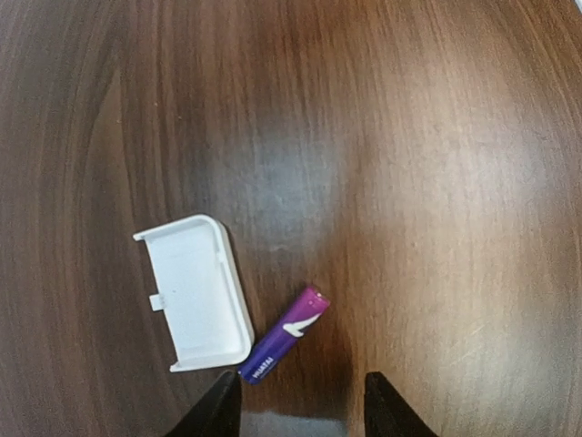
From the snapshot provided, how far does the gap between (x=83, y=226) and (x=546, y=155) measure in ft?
0.709

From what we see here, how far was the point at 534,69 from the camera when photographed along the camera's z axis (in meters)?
0.103

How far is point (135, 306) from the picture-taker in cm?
11.8

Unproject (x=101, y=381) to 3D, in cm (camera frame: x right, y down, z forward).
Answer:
(-10.0, 7.7, 12.0)

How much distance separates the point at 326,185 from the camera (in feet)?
0.364

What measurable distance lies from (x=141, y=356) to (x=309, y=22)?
0.546 feet

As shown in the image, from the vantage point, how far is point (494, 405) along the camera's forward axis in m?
0.101

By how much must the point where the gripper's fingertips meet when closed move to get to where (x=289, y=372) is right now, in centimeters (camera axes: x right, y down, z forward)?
(-0.5, 0.4, 1.7)

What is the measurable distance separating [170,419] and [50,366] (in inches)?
3.33

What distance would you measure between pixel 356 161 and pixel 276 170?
0.098 ft

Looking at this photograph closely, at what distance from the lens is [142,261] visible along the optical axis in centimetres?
11.8

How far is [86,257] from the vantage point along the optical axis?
0.398ft

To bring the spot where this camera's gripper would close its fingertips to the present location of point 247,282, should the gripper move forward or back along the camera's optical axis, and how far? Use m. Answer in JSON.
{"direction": "forward", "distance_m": 0.020}

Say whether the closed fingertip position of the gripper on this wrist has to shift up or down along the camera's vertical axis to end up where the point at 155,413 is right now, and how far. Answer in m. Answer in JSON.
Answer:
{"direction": "down", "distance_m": 0.035}

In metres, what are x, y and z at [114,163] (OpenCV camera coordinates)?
(-0.085, -0.029, 0.121)

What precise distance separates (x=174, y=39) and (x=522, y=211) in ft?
0.574

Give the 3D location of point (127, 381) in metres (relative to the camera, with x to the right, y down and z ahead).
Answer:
(-0.081, 0.073, 0.118)

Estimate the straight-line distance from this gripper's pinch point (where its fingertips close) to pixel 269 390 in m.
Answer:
0.025

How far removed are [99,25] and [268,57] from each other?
11.7 centimetres

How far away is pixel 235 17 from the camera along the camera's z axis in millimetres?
118

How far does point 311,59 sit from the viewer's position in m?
0.113

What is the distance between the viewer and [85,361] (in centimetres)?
12.1
